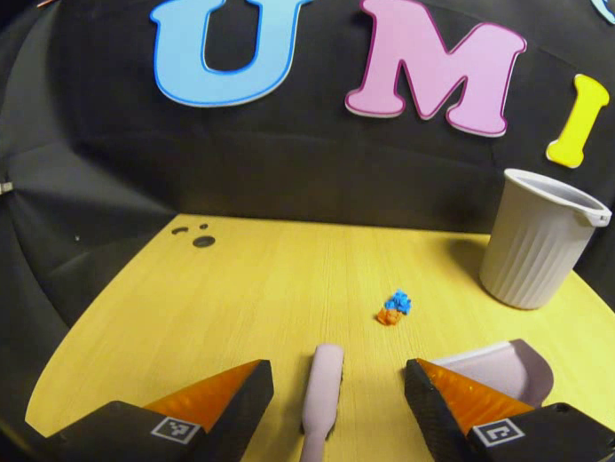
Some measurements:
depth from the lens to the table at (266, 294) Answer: Approx. 0.459 metres
